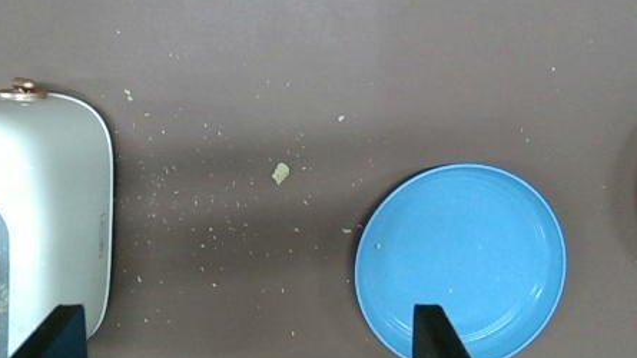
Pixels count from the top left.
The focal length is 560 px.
Estimate the camera's range to the toaster. I need it in m. 0.346 m
In this image, is the blue plate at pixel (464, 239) less than 0.7 m from the tips of the fingers? yes
In this wrist-cam shot, is the toaster on the left or the right side of the fingers? left
